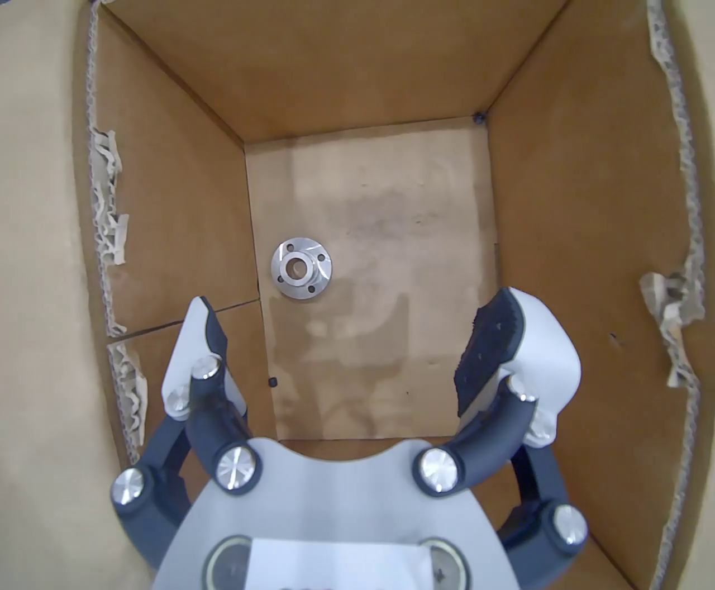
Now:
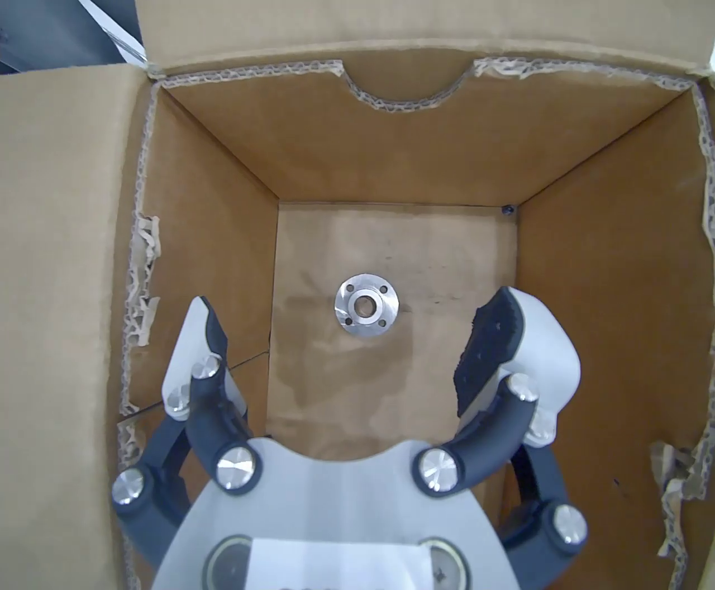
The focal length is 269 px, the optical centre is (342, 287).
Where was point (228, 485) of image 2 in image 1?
on the gripper
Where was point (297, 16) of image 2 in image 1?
out of view
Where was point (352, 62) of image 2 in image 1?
out of view
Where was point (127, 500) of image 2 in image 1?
on the gripper
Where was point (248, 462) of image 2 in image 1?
on the gripper
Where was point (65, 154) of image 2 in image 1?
out of view
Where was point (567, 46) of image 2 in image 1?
out of view
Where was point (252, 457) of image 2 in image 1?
on the gripper
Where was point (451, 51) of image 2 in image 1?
out of view
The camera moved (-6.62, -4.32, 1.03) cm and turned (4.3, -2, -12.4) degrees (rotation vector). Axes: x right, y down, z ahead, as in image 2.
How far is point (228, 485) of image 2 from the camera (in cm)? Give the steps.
Match in image 1: it moves with the camera, so can't triangulate
Depth by eye ≈ 5.2 cm
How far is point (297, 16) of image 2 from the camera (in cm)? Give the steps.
Match in image 1: out of view, so can't triangulate
Depth by eye ≈ 9.4 cm
